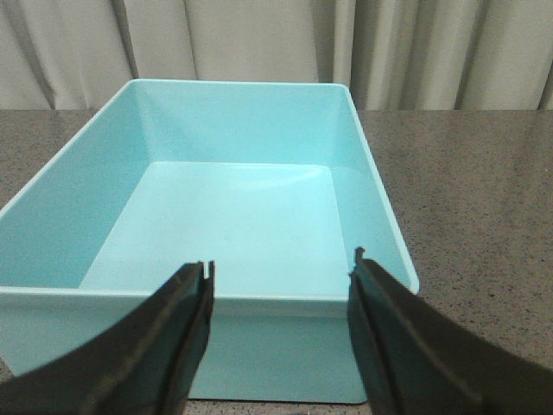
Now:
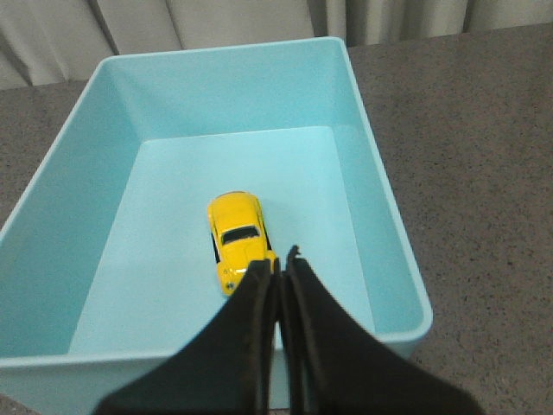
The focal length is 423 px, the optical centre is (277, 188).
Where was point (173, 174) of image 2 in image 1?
[177, 191]
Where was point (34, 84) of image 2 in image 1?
[57, 108]
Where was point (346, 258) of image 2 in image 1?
[335, 275]
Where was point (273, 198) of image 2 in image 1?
[270, 219]
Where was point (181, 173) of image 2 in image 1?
[184, 191]
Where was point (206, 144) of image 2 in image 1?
[211, 170]
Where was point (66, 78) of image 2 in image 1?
[87, 106]
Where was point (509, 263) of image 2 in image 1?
[489, 295]
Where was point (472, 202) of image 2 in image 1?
[456, 241]
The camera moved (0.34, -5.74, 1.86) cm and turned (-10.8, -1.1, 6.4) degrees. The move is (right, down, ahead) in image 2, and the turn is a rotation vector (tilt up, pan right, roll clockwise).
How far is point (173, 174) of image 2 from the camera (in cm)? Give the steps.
Same point in image 1: (177, 191)
Lens distortion: small
Corrected for the turn = (177, 191) rotated by (10.8, 1.1, -6.4) degrees = (181, 122)
Parallax in y = 122 − 174 = -52 px
Pixels from centre = 122 − 188 = -66 px
Depth = (focal length × move down − pixels from centre × move ahead) ÷ parallax = (423 × (-5.74) − (-66) × 1.86) ÷ (-52) = (-2428.02 − (-122.76)) ÷ (-52) = -2305.26 ÷ (-52) = 44.3 cm
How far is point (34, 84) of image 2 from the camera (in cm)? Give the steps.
Same point in image 1: (57, 108)
Lens distortion: small
Corrected for the turn = (57, 108) rotated by (10.8, 1.1, -6.4) degrees = (44, 49)
Parallax in y = 49 − 84 = -35 px
Pixels from centre = 49 − 188 = -139 px
Depth = (focal length × move down − pixels from centre × move ahead) ÷ parallax = (423 × (-5.74) − (-139) × 1.86) ÷ (-35) = (-2428.02 − (-258.54)) ÷ (-35) = -2169.48 ÷ (-35) = 62.0 cm
